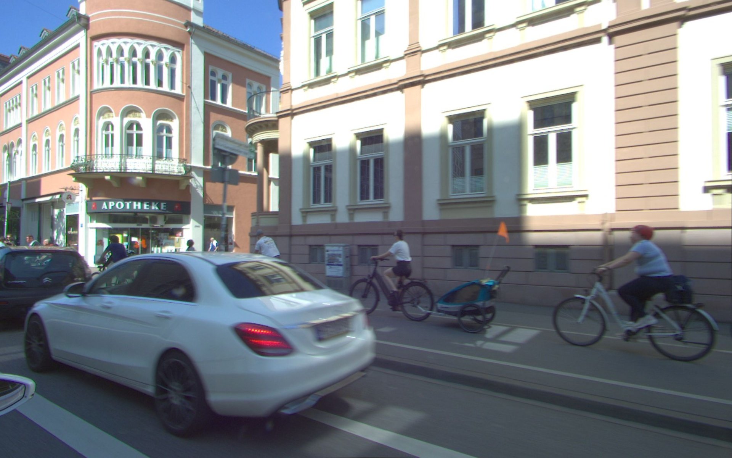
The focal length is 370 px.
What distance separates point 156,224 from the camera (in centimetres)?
2213

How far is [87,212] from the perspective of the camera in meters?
21.7

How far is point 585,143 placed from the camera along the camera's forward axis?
27.5 ft

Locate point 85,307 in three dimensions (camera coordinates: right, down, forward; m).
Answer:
(-2.93, 0.72, 3.90)

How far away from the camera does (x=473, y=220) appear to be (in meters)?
9.66

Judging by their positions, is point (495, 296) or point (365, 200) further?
point (365, 200)

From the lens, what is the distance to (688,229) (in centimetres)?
737

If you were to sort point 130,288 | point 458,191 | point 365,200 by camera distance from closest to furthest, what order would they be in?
point 130,288 → point 458,191 → point 365,200

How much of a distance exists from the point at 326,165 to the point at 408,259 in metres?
6.32

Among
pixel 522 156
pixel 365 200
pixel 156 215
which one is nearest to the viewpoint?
pixel 522 156

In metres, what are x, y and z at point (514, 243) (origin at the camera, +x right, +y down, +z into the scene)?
(3.60, 0.18, 9.11)

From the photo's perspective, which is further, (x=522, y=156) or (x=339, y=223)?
(x=339, y=223)

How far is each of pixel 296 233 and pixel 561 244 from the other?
8132 millimetres

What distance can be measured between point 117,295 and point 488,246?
25.9ft

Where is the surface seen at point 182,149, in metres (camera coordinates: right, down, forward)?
(-10.93, -4.93, 22.23)

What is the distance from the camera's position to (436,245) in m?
10.2

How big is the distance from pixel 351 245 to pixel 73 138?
22001 millimetres

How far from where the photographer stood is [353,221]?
11696 millimetres

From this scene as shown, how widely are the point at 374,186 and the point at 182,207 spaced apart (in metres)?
15.4

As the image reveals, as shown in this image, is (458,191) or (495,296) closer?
(495,296)

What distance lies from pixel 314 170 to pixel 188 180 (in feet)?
39.4

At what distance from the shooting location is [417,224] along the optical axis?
1042 centimetres

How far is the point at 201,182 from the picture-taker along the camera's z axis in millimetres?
22827
